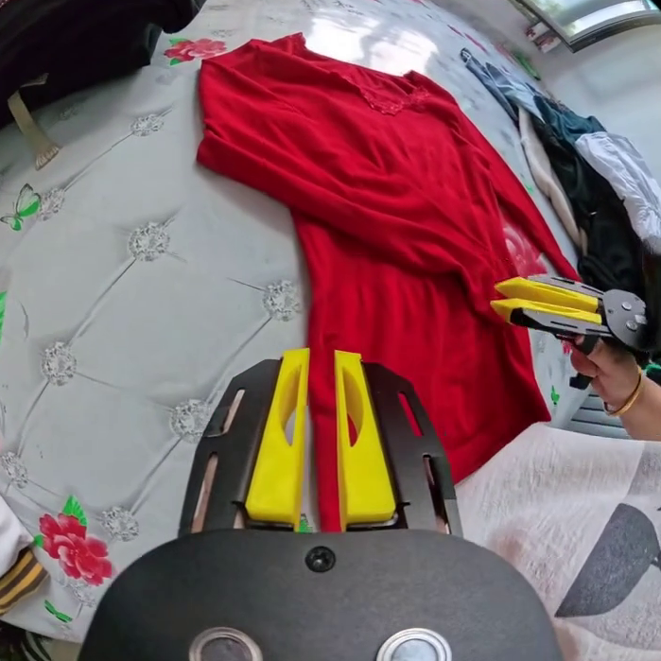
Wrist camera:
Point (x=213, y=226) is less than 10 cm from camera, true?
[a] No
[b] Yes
a
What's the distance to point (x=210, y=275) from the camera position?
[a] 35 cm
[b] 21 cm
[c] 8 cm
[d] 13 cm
b
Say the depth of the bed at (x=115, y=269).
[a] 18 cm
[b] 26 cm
a
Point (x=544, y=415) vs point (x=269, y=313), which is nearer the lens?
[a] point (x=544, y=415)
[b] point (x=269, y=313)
b
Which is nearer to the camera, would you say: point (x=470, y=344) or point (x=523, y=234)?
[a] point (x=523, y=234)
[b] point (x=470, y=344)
b
